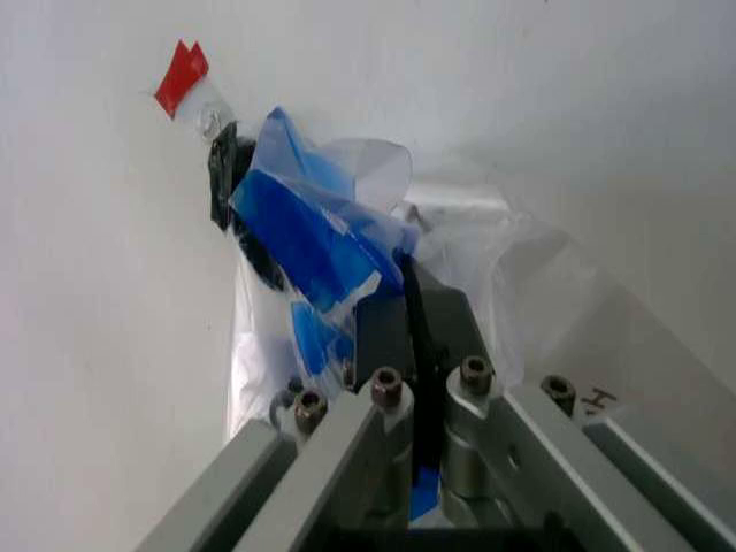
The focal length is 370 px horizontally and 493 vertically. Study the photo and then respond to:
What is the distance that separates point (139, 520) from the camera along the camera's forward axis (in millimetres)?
472

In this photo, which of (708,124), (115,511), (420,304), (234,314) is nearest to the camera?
(420,304)

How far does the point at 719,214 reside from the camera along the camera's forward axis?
0.884ft

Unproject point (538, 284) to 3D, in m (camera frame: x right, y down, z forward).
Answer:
(0.129, 0.003, 0.277)

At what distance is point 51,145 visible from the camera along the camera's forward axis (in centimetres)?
39.5

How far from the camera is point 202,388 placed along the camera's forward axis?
16.08 inches

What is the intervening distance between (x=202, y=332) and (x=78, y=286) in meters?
0.163

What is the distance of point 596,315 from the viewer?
0.915 feet

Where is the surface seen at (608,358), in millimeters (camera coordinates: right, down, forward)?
(183, 44, 279)

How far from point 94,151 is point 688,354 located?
559 mm

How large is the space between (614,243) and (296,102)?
0.895 feet

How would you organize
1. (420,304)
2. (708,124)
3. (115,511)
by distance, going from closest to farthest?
(420,304)
(708,124)
(115,511)

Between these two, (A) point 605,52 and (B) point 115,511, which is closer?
(A) point 605,52

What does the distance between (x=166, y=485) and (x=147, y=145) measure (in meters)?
0.300

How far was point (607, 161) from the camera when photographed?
0.279 m

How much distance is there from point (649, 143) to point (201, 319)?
0.412m

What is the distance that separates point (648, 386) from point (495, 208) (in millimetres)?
155

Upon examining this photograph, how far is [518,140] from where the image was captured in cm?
29.1

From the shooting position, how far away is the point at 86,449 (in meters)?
0.469

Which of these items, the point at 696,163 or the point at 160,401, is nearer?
the point at 696,163

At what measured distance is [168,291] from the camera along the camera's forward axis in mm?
395

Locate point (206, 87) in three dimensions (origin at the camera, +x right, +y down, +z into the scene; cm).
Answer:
(-14.6, -13.2, 34.2)

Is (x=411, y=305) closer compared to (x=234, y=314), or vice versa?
(x=411, y=305)
